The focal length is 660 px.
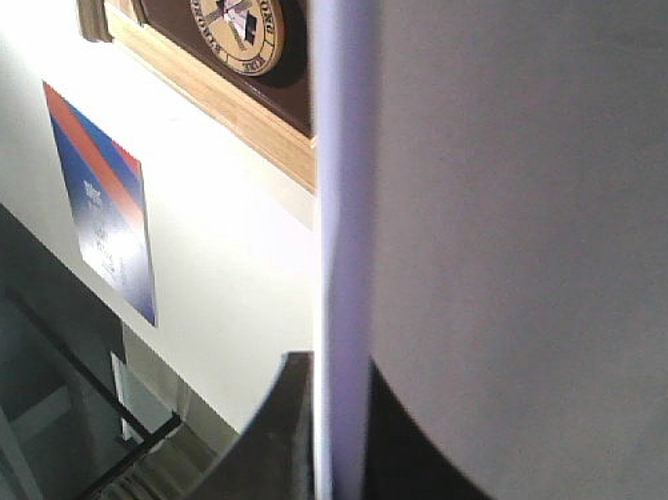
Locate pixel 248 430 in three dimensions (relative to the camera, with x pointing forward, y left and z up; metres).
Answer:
(0.086, 0.011, -0.023)

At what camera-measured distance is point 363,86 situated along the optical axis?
0.223 ft

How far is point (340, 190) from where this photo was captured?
72 mm

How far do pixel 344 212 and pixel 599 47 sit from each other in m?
0.440

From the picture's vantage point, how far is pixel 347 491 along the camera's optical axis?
0.286 feet

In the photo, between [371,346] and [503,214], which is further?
[503,214]

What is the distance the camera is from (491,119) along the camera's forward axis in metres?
0.517

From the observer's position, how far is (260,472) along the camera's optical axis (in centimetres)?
7.8

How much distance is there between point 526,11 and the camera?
1.551 ft

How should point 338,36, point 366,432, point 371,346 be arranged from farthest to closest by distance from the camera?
point 371,346 > point 366,432 > point 338,36

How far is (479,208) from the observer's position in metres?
0.550

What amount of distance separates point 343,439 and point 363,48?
0.163 ft

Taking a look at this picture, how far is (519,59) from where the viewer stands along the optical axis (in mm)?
489

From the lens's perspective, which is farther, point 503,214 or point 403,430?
point 503,214

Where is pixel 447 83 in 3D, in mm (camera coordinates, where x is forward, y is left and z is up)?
(528, -92, 136)

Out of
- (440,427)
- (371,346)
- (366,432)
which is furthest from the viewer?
(440,427)

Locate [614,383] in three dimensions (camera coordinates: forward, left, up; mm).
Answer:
(523, -220, -105)

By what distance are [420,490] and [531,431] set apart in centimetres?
52.4

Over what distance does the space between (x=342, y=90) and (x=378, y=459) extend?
4.5 cm

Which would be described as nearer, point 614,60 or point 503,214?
point 614,60

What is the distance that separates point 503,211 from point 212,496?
49.0 cm

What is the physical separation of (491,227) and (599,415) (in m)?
0.175

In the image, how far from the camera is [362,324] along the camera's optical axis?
0.080 m
